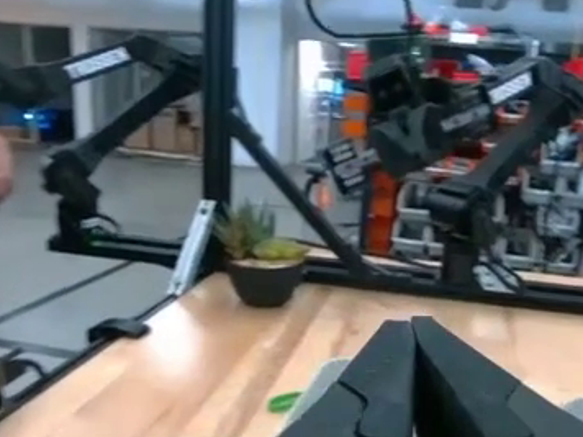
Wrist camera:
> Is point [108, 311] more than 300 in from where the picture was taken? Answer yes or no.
no
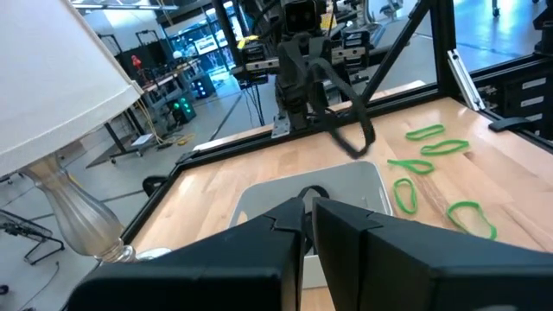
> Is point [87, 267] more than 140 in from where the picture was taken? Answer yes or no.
no
